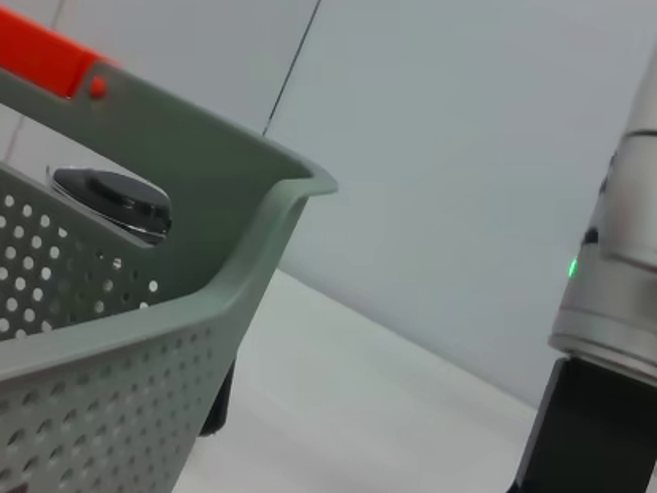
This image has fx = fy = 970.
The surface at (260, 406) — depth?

~62.1 cm.

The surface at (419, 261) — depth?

~90.4 cm.

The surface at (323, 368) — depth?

~73.9 cm.

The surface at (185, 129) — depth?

~38.7 cm.

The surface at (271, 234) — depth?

~29.3 cm.

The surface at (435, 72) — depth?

~88.1 cm.

